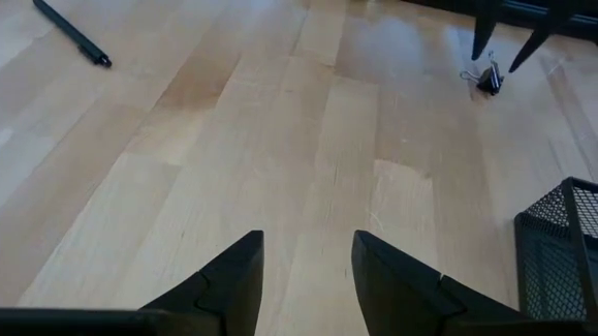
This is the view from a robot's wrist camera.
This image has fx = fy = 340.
The depth of the binder clip is 34.2 cm.
The left/right displacement of the black pen relative to the tool tip is 17.6 cm to the left.
To center on the binder clip, the arm must translate right.
